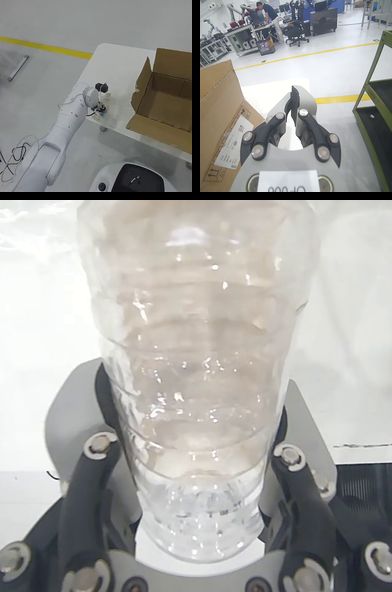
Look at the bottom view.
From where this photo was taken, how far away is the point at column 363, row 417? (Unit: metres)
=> 0.156 m
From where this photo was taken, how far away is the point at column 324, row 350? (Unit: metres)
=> 0.133 m
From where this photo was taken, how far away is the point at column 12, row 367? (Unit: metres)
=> 0.139 m
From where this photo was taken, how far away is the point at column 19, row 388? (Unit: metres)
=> 0.147 m
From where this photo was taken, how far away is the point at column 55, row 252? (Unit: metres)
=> 0.107 m
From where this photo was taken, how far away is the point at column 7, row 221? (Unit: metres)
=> 0.100 m
